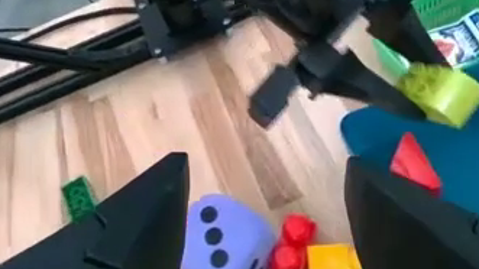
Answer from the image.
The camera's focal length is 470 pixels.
Input: When the purple dice near (227, 235) is spotted before the yellow brick near (330, 265) during a straight side-to-side glance across the photo, toward which side, right or left, is the glance moving?
Output: right
Input: Which way would you flick the purple dice near (227, 235), right or left from the camera's view, to shrink its gap to the yellow brick near (330, 265)?
Output: right
